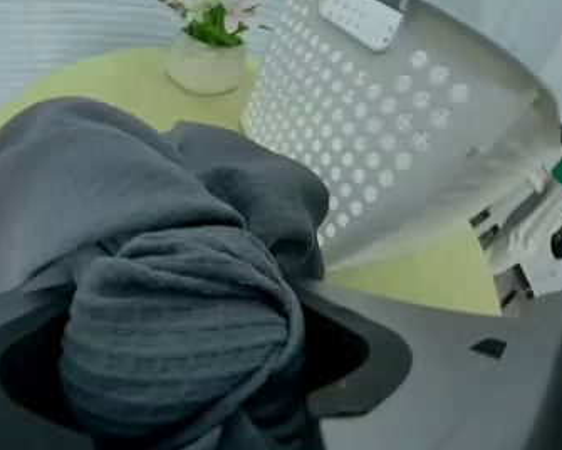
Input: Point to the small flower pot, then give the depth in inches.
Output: (208, 54), 11 inches
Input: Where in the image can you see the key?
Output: Not in view
